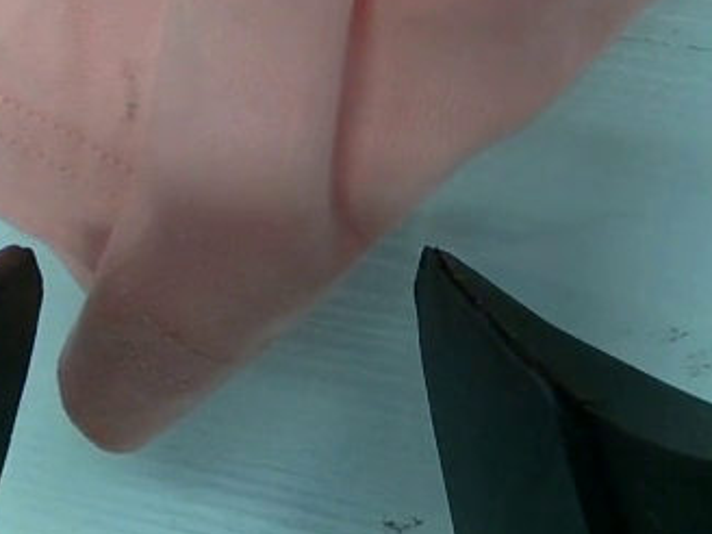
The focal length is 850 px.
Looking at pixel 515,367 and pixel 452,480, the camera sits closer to pixel 515,367.
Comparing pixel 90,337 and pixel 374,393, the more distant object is pixel 374,393.
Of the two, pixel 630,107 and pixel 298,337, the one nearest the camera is pixel 630,107.
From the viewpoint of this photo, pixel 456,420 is 5.1 inches away.
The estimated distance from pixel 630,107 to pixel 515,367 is 2.3 inches.
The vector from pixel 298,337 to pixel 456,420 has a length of 1.9 inches.
